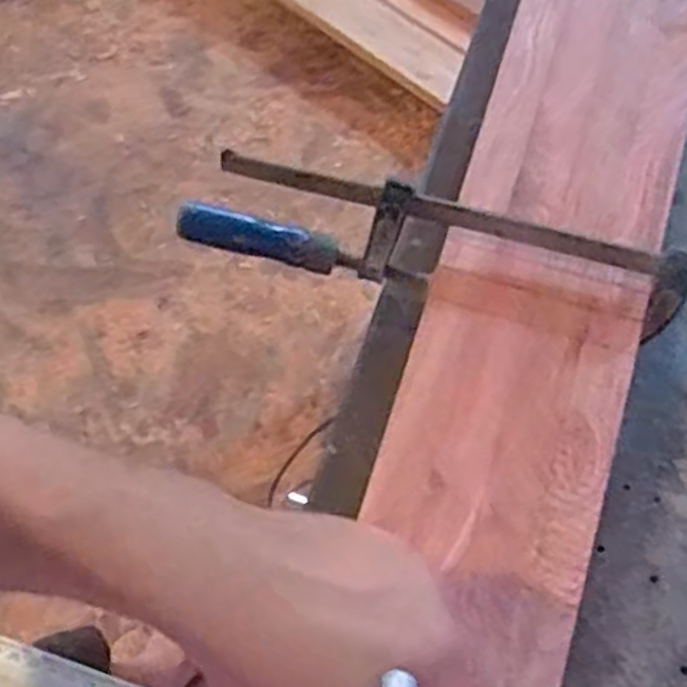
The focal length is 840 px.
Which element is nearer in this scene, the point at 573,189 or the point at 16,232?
the point at 573,189

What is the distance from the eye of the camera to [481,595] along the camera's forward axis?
406mm

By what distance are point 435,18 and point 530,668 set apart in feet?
4.401

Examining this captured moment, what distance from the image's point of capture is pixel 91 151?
1.541m

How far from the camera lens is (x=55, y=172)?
1.530 meters

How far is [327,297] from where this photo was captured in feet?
4.690

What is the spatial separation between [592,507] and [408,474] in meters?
0.092

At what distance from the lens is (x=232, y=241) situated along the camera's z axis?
496mm

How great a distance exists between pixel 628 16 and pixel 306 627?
1.376 feet

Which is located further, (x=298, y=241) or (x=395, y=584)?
(x=298, y=241)

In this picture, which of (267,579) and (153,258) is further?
(153,258)

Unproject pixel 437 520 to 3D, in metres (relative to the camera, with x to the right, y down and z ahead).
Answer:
(0.046, 0.088, 0.419)

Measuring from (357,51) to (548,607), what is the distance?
1349 millimetres

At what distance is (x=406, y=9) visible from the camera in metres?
1.539

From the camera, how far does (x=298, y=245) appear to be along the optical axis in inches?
19.57

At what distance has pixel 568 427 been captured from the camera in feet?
1.419

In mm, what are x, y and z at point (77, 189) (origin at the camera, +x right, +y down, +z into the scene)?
(-479, -277, 1511)

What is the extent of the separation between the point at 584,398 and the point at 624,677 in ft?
0.568

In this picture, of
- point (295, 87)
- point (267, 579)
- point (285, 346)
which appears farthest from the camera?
point (295, 87)

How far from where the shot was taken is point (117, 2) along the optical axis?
1651 millimetres

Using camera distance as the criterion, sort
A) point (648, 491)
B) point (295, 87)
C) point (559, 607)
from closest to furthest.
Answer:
point (559, 607)
point (648, 491)
point (295, 87)

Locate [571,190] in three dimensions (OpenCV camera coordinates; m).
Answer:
(0.128, -0.086, 0.481)

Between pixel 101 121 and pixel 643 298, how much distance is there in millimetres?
1293
